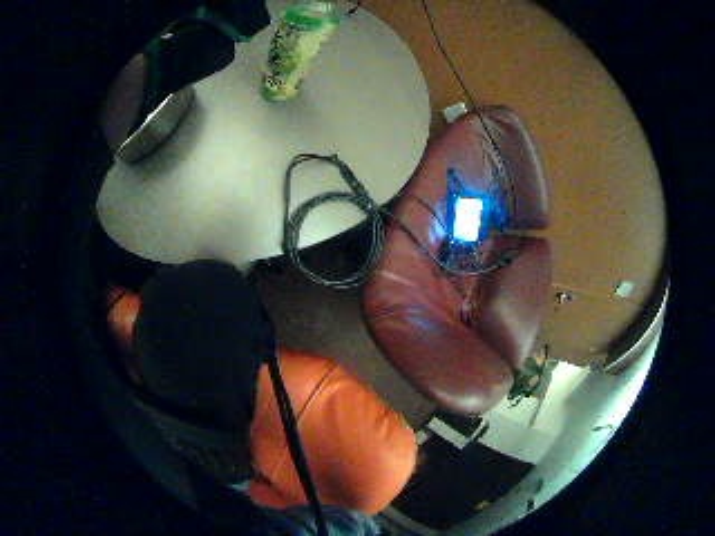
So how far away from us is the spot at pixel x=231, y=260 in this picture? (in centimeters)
19.1 centimeters
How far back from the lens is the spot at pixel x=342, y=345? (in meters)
0.834 meters
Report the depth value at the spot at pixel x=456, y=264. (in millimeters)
453 millimeters
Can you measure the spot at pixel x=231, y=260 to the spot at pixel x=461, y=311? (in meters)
0.685 meters
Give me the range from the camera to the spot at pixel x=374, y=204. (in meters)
0.284 meters
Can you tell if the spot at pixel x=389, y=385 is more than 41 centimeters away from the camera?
yes
